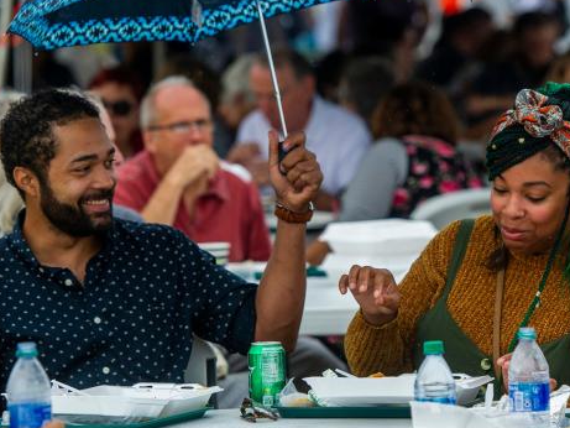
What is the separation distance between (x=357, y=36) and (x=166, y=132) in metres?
12.4

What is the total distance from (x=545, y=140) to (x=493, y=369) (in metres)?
0.56

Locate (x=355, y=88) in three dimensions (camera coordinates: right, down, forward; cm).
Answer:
(38, -67, 1688)

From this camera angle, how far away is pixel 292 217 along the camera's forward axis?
7.62 metres

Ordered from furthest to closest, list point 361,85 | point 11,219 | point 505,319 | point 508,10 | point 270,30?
point 508,10
point 270,30
point 361,85
point 11,219
point 505,319

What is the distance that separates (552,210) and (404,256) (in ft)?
11.5

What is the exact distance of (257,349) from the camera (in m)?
7.08

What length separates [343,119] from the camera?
1599 cm

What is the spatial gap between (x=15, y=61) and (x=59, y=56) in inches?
201

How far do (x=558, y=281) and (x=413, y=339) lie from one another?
0.47m

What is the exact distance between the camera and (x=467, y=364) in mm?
7490

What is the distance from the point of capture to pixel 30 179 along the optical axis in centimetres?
787

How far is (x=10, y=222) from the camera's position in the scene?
31.0 ft

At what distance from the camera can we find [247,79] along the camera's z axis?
18.4 m

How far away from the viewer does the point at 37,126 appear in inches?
311

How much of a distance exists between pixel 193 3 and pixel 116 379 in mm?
1302

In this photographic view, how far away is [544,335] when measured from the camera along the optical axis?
7346 mm

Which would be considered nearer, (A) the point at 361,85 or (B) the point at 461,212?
(B) the point at 461,212

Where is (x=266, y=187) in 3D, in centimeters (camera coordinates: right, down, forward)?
(-9, -13, 1577)

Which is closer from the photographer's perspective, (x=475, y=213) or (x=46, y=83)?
(x=475, y=213)

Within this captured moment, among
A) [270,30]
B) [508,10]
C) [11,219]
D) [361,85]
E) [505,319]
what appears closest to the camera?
[505,319]

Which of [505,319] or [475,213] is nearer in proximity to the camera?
[505,319]

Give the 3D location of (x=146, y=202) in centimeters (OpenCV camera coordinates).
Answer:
(-52, -4, 1181)
